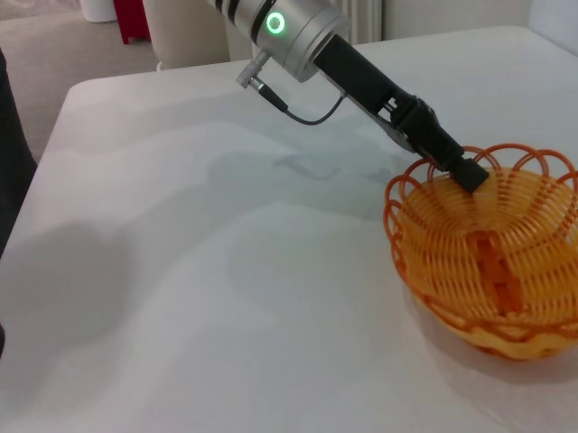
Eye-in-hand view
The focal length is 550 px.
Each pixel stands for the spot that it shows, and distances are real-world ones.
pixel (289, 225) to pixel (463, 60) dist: 36.9 centimeters
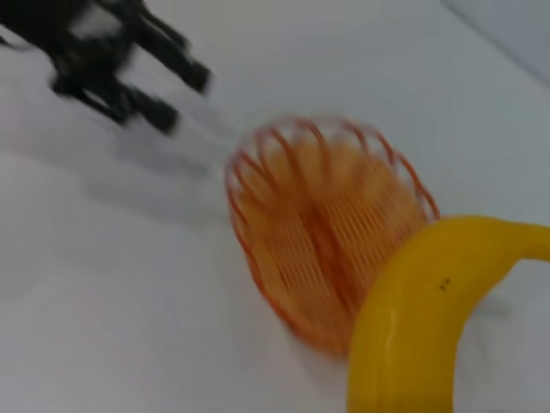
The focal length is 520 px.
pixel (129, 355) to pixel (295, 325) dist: 9.8 centimeters
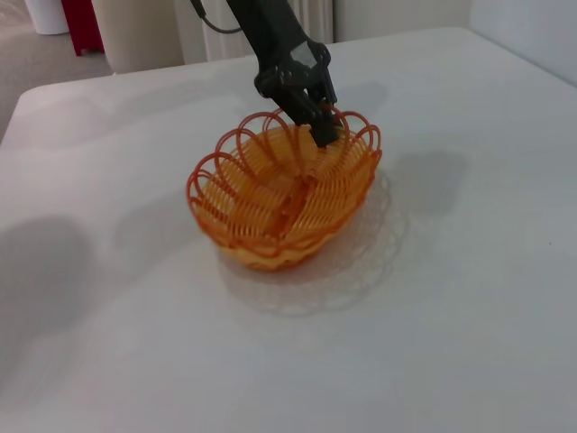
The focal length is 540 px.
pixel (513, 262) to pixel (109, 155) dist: 39.0 centimeters
